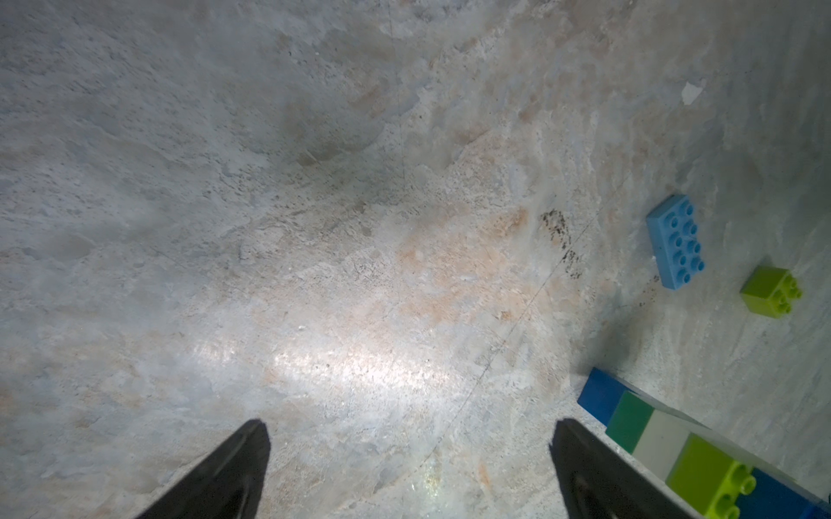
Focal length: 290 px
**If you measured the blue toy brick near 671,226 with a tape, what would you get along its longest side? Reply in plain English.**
My estimate is 6.5 centimeters.

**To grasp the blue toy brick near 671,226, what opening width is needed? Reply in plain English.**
Approximately 3.4 centimeters.

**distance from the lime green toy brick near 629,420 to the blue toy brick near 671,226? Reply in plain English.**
Roughly 13.7 centimeters in a straight line.

